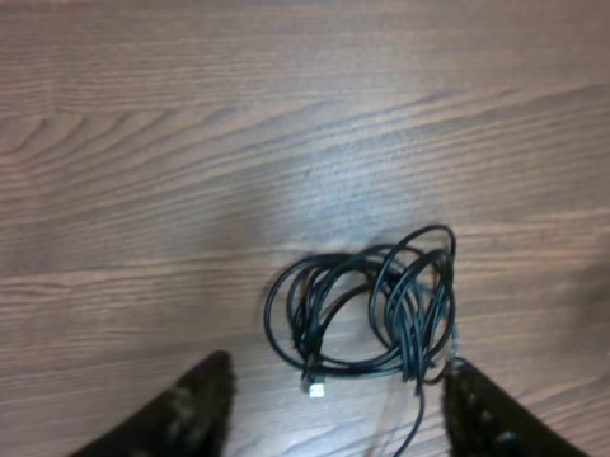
In this image, the depth of the surface at (536, 80) is roughly 36.3 cm.
The distance from the camera to the surface at (85, 141) comes out to 34.7 cm.
Along the camera's viewing axis, the surface at (224, 57) is 35.0 cm out.
The surface at (568, 95) sits 36.4 cm from the camera.
The depth of the surface at (41, 283) is 34.8 cm.
